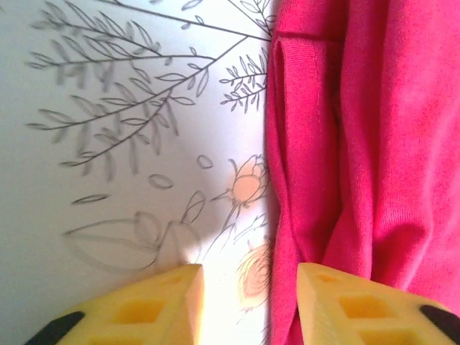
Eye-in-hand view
The red cloth @ <378, 95> lies roughly 3 inches from the fingertips.
